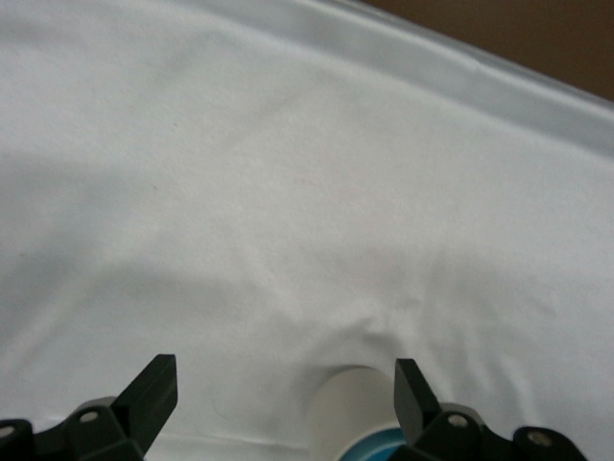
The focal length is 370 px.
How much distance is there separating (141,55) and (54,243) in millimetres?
146

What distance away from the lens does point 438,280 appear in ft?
0.996

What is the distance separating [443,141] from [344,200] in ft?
0.303

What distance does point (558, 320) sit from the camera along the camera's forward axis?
32.2cm

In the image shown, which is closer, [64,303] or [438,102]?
[64,303]

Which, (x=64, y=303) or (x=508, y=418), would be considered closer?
(x=64, y=303)

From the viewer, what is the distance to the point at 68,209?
0.852 feet

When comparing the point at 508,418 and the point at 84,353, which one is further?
the point at 508,418

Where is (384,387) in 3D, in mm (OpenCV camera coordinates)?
(56, 114, 277)

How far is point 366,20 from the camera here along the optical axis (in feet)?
0.904

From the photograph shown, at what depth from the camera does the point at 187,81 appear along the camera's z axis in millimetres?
263

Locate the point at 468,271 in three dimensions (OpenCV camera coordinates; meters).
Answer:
(0.131, 0.030, 0.306)

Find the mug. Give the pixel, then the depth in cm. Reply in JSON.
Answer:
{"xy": [348, 404], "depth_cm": 25.9}

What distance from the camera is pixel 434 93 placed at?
289 millimetres

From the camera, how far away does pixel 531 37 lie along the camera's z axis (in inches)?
11.60

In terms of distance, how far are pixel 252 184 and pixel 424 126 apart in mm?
141

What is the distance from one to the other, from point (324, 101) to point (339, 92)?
0.013 metres

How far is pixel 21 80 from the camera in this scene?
0.815 ft
